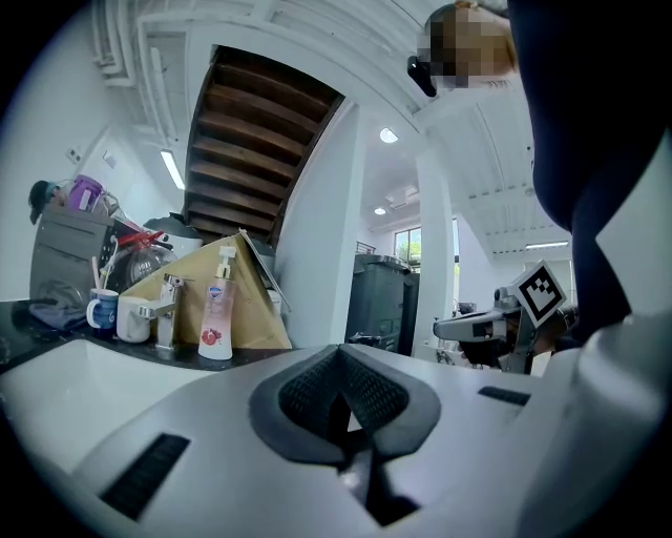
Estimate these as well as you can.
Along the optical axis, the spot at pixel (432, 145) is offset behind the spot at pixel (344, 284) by 0.47 meters.
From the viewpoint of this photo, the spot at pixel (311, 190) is 1.50 meters away.
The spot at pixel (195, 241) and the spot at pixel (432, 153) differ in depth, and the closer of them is the spot at pixel (195, 241).
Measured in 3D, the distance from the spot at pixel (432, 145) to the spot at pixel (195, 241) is 2.44 meters.
